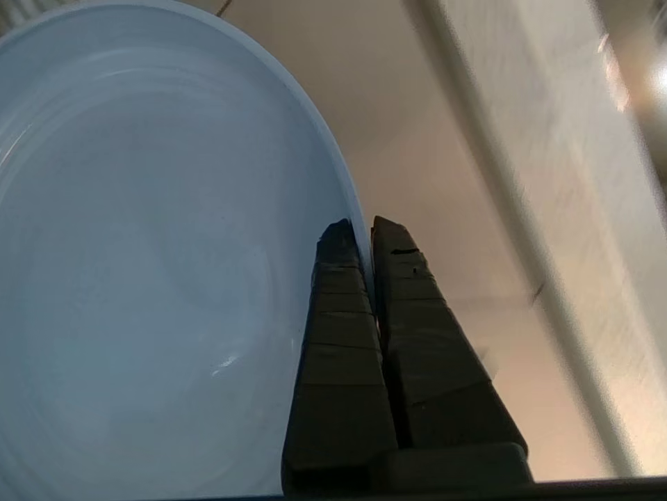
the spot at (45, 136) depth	0.201 m.
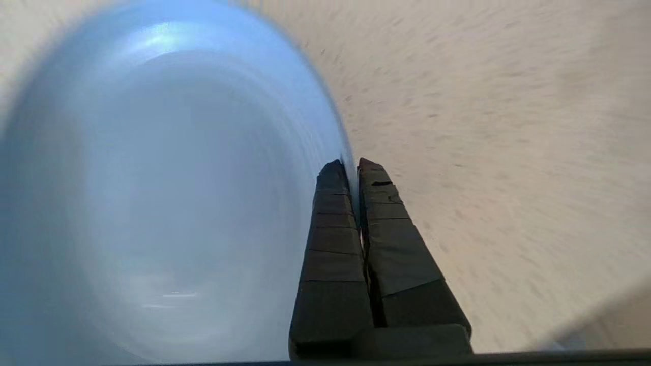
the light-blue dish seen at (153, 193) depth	0.207 m.
